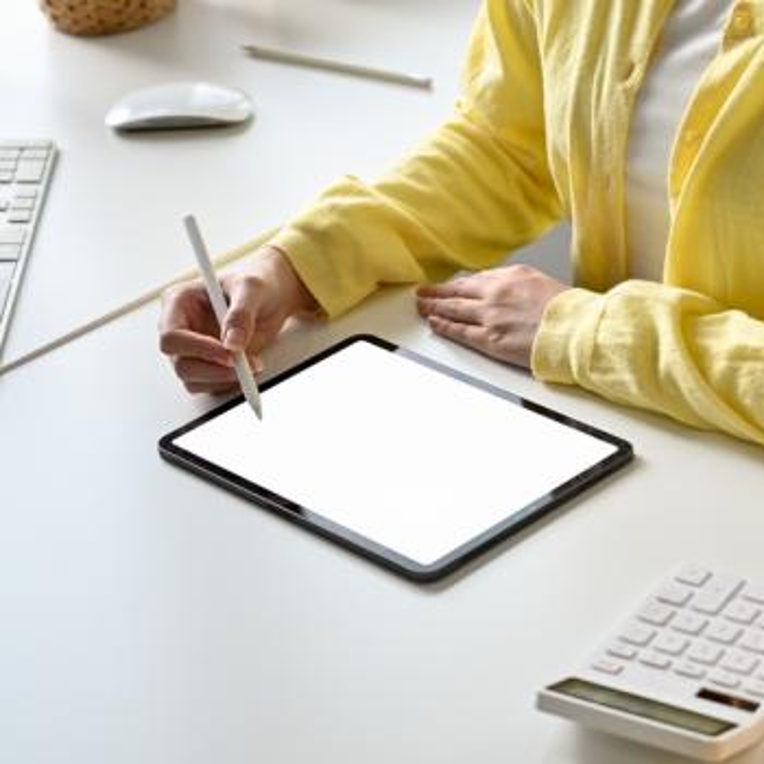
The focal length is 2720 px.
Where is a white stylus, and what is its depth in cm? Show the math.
Location: (221, 313)
Opposite edges: (188, 215), (260, 418)
Size in pixels = sqrt((260 - 188)**2 + (418 - 215)**2) = 215 px
True size ~ 13.5 cm
Depth = focal length * true size / size in pixels = 2720 * 13.5 / 215 = 170.8 cm
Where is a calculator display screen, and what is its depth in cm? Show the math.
Location: (642, 708)
Opposite edges: (555, 684), (734, 727)
Size in pixels = sqrt((734 - 555)**2 + (727 - 684)**2) = 184 px
True size ~ 9.5 cm
Depth = focal length * true size / size in pixels = 2720 * 9.5 / 184 = 140.4 cm
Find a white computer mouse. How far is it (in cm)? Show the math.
Location: (180, 108)
Opposite edges: (108, 112), (252, 103)
Size in pixels = sqrt((252 - 108)**2 + (112 - 103)**2) = 144 px
True size ~ 11.2 cm
Depth = focal length * true size / size in pixels = 2720 * 11.2 / 144 = 211.6 cm
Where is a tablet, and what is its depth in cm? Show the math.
Location: (396, 457)
Opposite edges: (160, 439), (627, 461)
Size in pixels = sqrt((627 - 160)**2 + (461 - 439)**2) = 468 px
True size ~ 28.2 cm
Depth = focal length * true size / size in pixels = 2720 * 28.2 / 468 = 163.9 cm
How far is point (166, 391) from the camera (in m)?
1.74
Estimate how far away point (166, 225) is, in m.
1.96
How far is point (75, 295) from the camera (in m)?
1.87
